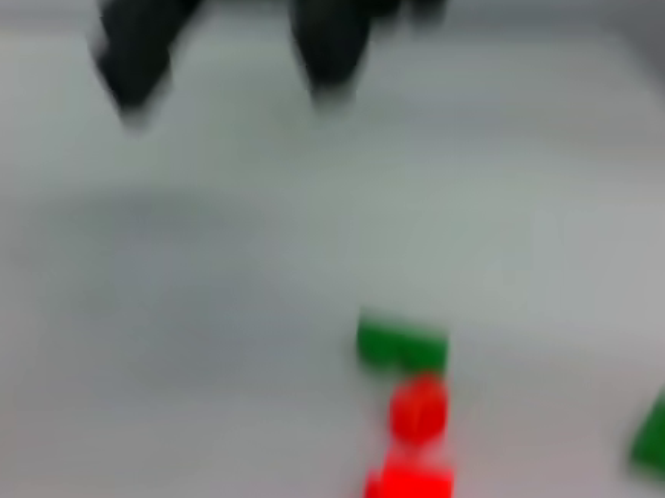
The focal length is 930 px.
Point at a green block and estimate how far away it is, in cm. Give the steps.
Location: (387, 346)
Edges: (356, 336), (445, 360)
Size in pixels = √((445 - 356)² + (360 - 336)²) = 92 px
Actual size ≈ 3.1 cm
Depth = focal length × actual size / size in pixels = 930 × 3.1 / 92 = 31.3 cm
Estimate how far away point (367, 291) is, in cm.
37.9
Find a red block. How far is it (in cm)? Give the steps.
Location: (418, 407)
Edges: (418, 378), (418, 446)
Size in pixels = 446 - 378 = 68 px
Actual size ≈ 2.1 cm
Depth = focal length × actual size / size in pixels = 930 × 2.1 / 68 = 28.7 cm
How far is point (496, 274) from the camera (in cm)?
38.8
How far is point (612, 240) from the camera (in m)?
0.41
